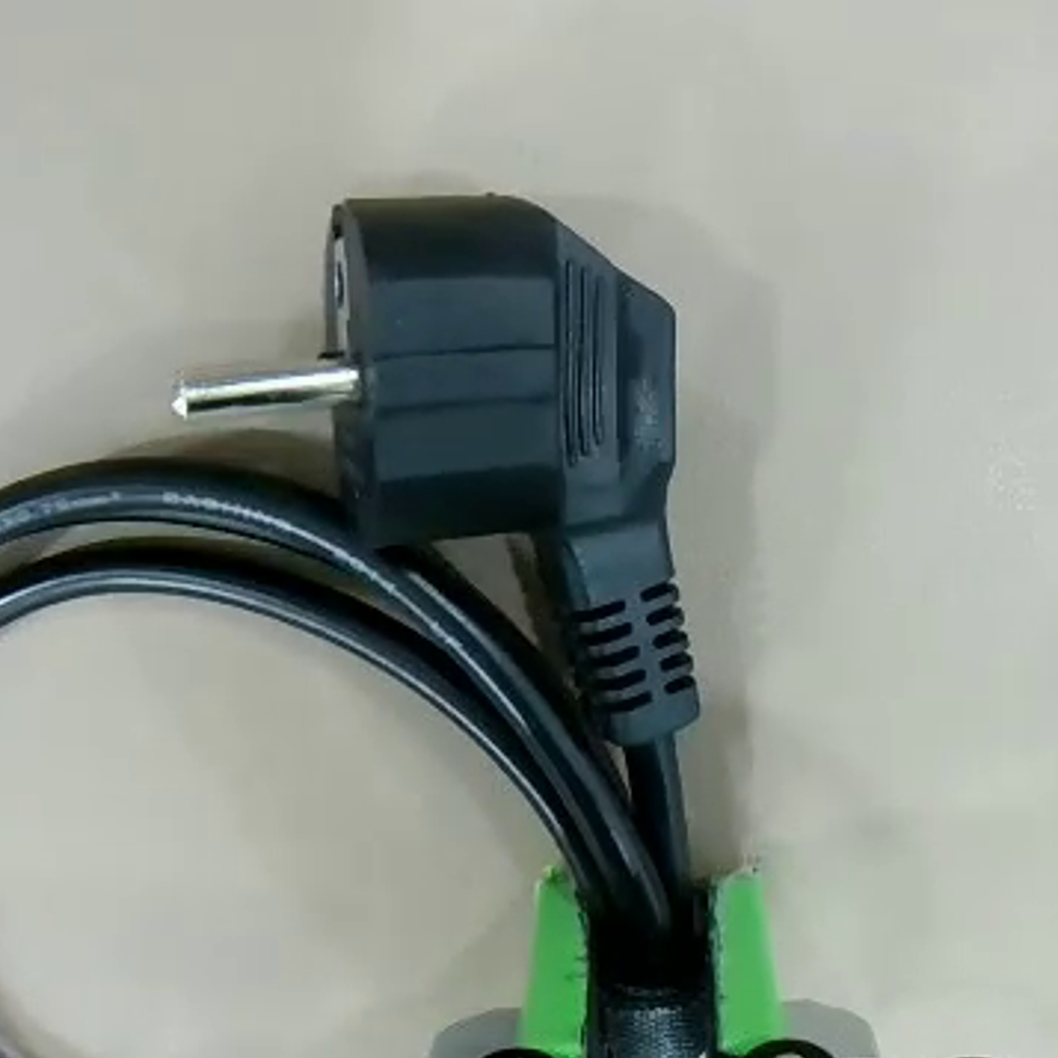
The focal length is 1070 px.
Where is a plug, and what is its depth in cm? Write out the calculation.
Pixel: (496, 377)
Endpoints: (447, 539), (638, 286)
Apparent size = √((638 − 447)² + (539 − 286)²) = 317 px
Real size ≈ 3.2 cm
Distance from the camera = focal length × real size / apparent size = 1070 × 3.2 / 317 = 10.8 cm
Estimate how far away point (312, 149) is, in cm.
11.5
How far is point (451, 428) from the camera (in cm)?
10.0
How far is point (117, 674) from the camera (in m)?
0.14
